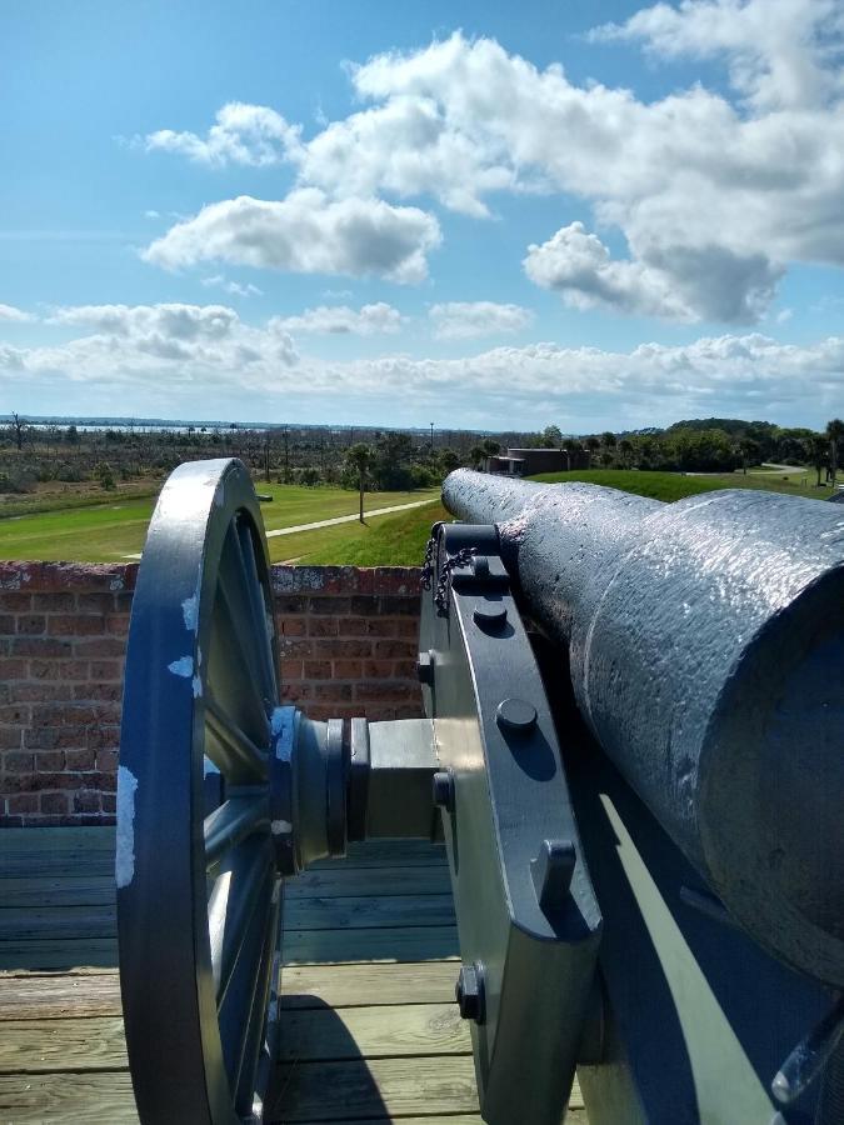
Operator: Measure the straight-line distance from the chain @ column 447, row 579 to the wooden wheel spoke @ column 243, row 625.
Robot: 0.39 m
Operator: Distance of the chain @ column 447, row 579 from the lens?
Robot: 2.15 m
